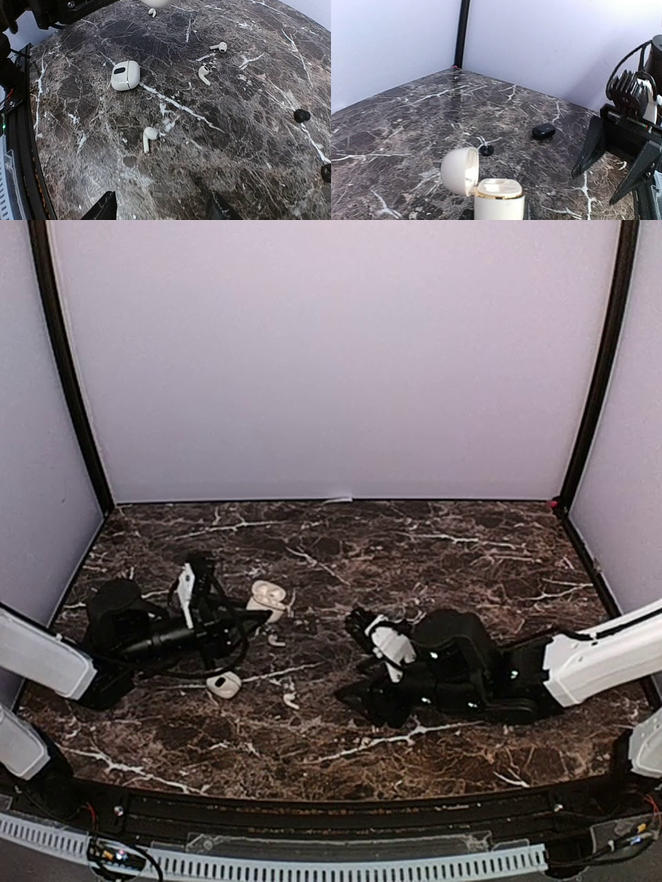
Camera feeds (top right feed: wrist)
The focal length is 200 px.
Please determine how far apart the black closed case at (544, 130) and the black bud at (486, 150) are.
~0.149 m
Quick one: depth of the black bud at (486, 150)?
~0.377 m
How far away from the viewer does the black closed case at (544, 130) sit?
~0.444 m
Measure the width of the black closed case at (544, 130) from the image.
~0.034 m
